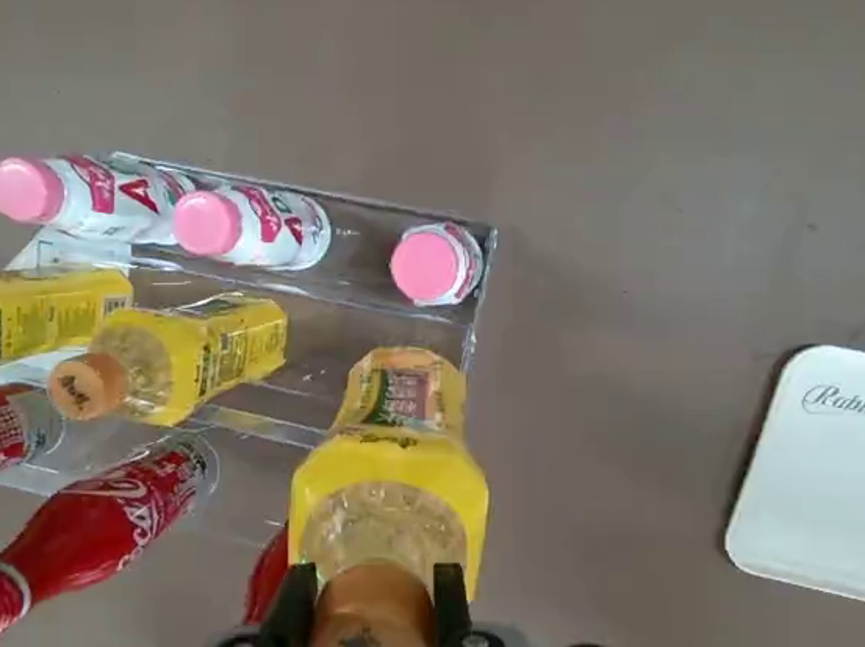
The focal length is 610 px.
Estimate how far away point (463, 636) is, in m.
0.109
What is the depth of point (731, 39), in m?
0.487
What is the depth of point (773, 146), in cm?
49.8
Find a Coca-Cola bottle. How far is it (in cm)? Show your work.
Position in the image: (102, 519)
Edges: (51, 498), (98, 580)
Size in pixels = √((98 - 51)² + (580 - 498)²) = 95 px
Actual size ≈ 4.6 cm
Distance = focal length × actual size / size in pixels = 610 × 4.6 / 95 = 29.5 cm
